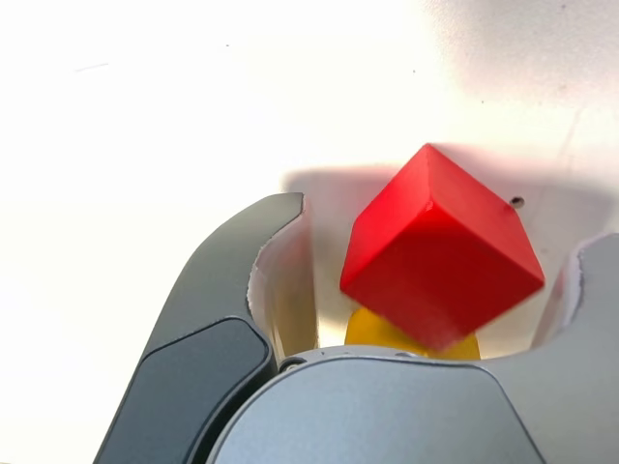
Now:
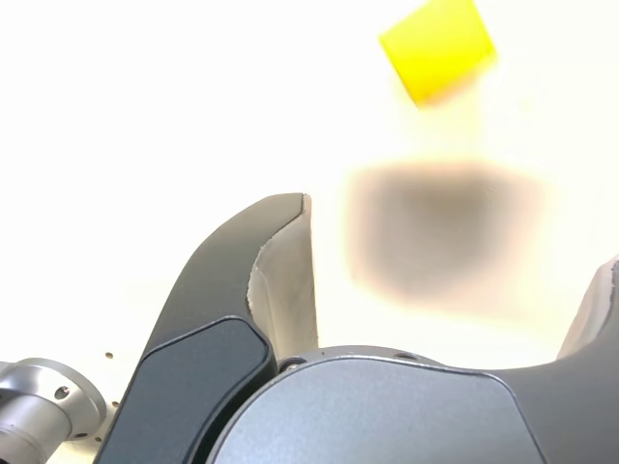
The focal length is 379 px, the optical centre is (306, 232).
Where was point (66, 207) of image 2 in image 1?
[74, 390]
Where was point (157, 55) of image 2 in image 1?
[125, 305]
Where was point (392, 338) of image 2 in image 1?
out of view
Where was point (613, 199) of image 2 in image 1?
out of view
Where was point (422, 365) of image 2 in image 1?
on the gripper
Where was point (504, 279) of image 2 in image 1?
out of view
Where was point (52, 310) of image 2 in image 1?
[83, 447]
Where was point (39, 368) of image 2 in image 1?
out of view
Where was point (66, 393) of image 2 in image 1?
out of view
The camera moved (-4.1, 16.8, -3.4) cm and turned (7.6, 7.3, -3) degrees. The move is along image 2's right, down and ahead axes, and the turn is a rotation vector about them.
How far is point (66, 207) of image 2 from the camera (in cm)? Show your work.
In image 1: (74, 390)
Lens distortion: small
With the camera's turn undone = (74, 390) rotated by (-7.6, -7.3, 3) degrees = (-30, 456)
Disparity in y = 456 - 207 = 249 px
Pixels from centre = 456 - 232 = 224 px
Depth = (focal length · move down - pixels from centre · move ahead) / disparity = (379 · 16.8 - 224 · (-3.4)) / 249 = (6367.2 - (-761.6)) / 249 = 7128.8 / 249 = 28.6 cm
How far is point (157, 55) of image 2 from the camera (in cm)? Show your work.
In image 1: (125, 305)
Lens distortion: small
With the camera's turn undone = (125, 305) rotated by (-7.6, -7.3, 3) degrees = (48, 354)
Disparity in y = 354 - 55 = 299 px
Pixels from centre = 354 - 232 = 122 px
Depth = (focal length · move down - pixels from centre · move ahead) / disparity = (379 · 16.8 - 122 · (-3.4)) / 299 = (6367.2 - (-414.8)) / 299 = 6782 / 299 = 22.7 cm
